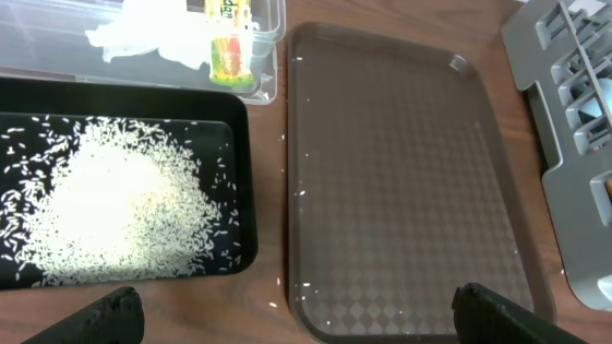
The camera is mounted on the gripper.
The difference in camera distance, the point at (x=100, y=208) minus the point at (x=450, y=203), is -114 millimetres.
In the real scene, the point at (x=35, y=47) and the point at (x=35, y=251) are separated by 211 millimetres, point to point.
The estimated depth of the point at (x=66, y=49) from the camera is 357 millimetres.
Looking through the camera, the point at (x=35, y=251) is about 286 millimetres away.
